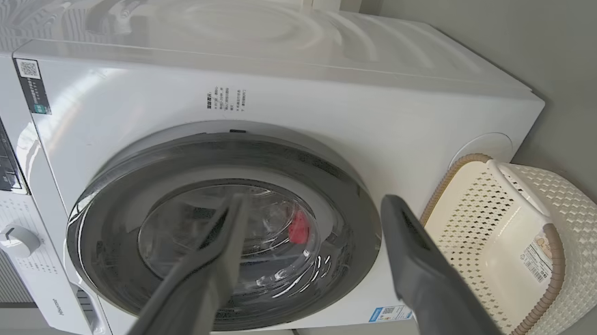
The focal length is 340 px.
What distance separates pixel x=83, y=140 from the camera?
42.4 centimeters.

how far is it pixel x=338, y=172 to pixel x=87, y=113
31.9 centimeters.

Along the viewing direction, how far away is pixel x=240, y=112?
42.8 centimeters.

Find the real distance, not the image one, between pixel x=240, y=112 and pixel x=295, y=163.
9.5 centimeters.

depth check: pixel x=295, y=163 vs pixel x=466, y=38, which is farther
Pixel x=466, y=38.

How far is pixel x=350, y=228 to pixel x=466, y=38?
49.2 centimeters.

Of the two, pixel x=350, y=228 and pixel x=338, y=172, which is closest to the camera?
Pixel x=338, y=172.

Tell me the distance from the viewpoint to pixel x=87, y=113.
40.3 centimeters.

